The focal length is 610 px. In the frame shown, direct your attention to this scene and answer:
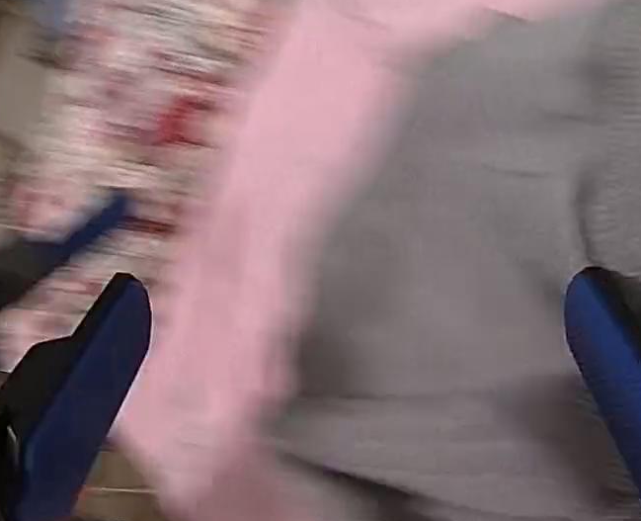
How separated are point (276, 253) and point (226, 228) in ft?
0.36

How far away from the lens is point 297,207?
16.59 inches

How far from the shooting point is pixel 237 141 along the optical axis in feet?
1.89

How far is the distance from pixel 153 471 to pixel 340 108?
0.32m

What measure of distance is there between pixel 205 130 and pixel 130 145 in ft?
0.28

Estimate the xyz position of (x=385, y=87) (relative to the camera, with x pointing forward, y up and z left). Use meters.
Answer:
(0.375, 0.110, -0.042)

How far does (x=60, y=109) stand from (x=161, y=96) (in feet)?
0.91

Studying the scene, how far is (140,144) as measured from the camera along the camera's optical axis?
61.8 cm

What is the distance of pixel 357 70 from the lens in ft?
1.37

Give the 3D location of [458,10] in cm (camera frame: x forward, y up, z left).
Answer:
(33.0, 14.6, -8.2)

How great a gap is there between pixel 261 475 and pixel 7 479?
27.2 centimetres

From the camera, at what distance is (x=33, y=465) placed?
0.07 meters

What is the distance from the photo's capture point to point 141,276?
2.088ft

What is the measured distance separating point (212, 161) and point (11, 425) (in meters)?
0.56

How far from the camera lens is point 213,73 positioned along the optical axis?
62.7cm

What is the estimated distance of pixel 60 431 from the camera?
0.08 meters

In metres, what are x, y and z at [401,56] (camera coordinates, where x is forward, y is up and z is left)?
(0.366, 0.128, -0.051)

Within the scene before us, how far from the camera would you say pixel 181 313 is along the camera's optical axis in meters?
0.54
